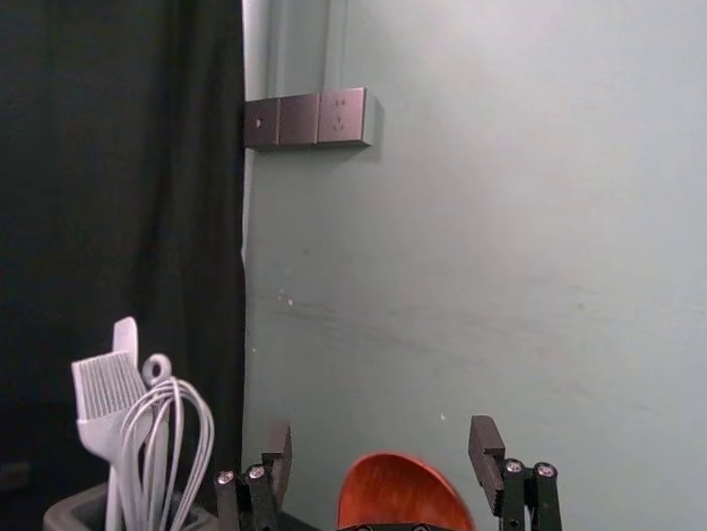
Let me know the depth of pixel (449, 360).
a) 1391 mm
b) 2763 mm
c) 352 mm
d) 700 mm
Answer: d
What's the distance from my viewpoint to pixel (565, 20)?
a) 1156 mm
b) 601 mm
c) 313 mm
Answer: b
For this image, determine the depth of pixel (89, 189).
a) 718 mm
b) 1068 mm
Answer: a
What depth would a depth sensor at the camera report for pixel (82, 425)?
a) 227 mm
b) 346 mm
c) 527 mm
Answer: a
